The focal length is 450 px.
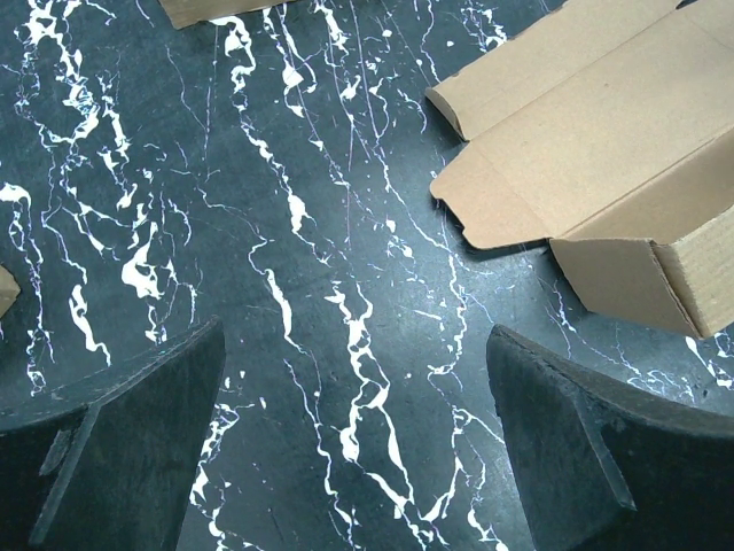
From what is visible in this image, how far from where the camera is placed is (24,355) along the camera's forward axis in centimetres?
33.0

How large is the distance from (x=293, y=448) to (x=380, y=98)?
25.3cm

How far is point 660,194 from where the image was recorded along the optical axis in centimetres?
26.7

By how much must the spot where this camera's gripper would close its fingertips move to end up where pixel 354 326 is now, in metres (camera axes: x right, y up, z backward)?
(-0.001, -0.013, -0.151)

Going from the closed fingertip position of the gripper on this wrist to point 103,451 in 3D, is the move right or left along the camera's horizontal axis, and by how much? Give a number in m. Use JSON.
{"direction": "left", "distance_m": 0.044}

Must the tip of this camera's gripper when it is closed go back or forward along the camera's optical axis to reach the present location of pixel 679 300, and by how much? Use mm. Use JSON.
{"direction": "forward", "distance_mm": 43}

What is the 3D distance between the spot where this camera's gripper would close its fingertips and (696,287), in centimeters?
14.8

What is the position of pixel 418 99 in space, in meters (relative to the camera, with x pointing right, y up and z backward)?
(0.043, 0.130, -0.327)

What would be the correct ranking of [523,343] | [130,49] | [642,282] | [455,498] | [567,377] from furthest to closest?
[130,49] → [455,498] → [642,282] → [523,343] → [567,377]

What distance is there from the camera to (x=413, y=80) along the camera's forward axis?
330 mm

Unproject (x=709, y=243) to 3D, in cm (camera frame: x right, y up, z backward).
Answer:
(14.5, 1.4, -18.3)

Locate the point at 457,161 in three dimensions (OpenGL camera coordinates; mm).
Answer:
(68, 82, -313)

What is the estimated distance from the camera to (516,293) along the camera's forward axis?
290 millimetres

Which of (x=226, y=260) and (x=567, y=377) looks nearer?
(x=567, y=377)

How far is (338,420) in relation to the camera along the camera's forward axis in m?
0.290

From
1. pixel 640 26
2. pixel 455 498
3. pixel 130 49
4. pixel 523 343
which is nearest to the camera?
pixel 523 343

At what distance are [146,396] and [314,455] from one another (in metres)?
0.212

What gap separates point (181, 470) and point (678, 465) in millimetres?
107

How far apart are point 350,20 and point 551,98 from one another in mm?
164

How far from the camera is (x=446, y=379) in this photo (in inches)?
11.25

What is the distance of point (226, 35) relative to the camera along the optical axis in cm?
36.1

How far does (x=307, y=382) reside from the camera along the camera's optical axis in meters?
0.298

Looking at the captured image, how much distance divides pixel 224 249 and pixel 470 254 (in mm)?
173

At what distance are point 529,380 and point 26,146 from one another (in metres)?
0.429

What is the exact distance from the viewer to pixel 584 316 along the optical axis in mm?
282

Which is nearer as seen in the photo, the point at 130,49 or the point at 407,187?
the point at 407,187

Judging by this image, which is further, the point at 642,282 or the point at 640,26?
the point at 640,26
